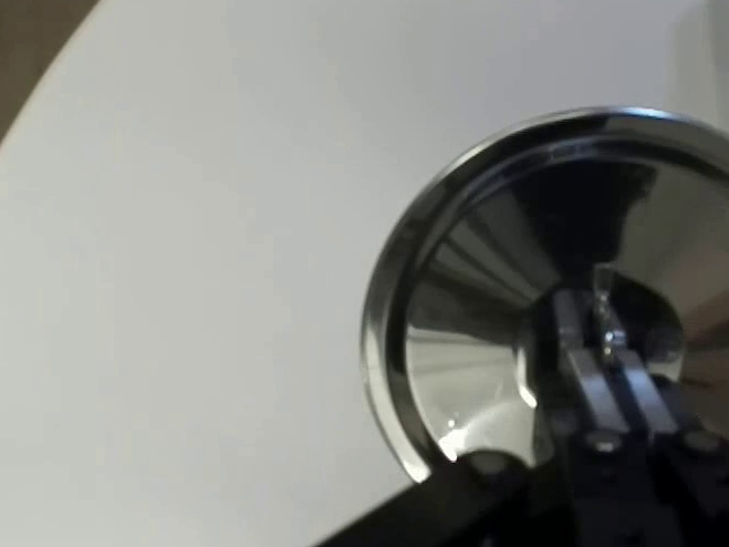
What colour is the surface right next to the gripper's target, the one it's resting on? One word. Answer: White
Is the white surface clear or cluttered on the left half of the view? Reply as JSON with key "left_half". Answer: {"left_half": "clear"}
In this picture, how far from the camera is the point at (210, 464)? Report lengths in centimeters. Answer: 32.2 cm.
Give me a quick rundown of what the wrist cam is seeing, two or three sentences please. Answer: A shiny, round metal object that looks like a lid sits on the right side of a plain white surface with a curved edge. The dark gripper comes in from the bottom right, with its fingers over the middle of the round object. A bit of brown shows past the surface's edge in the top left corner.
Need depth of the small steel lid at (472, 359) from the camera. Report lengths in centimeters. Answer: Around 18.3 cm.
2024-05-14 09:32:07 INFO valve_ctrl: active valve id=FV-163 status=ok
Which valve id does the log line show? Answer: FV-163
